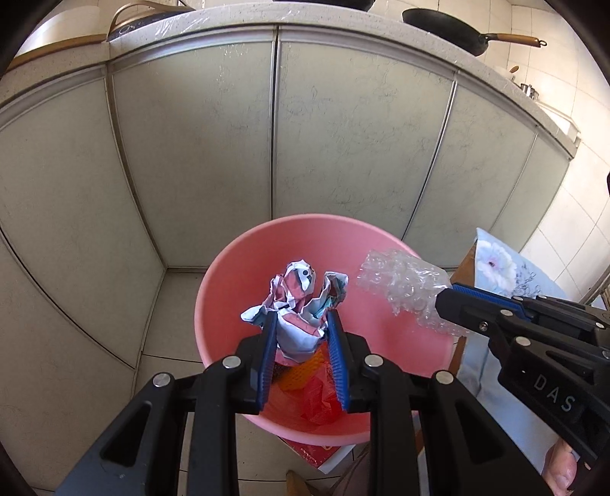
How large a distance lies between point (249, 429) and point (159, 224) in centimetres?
59.5

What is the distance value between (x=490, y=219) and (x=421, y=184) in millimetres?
379

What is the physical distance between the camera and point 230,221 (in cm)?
60.2

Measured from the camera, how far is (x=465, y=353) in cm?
15.6

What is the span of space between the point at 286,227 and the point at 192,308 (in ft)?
1.847

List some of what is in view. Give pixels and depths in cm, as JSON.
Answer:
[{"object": "pink bin", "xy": [228, 275], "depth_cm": 21.1}]

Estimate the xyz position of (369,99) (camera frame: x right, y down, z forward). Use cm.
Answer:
(13.5, -32.8, 38.9)

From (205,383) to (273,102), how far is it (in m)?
0.479

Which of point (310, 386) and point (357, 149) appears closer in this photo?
point (310, 386)

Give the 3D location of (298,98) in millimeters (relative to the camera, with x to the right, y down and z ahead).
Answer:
(-11, -317, 388)

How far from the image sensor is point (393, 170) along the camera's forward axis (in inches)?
20.38

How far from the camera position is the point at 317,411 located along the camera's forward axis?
0.889ft

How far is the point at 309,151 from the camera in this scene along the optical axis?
47.8 centimetres

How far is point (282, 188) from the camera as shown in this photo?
0.545 metres

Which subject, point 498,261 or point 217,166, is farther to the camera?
point 217,166

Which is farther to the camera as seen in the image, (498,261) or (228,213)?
(228,213)

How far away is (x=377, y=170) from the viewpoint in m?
0.518

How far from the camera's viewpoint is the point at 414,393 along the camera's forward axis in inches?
2.57
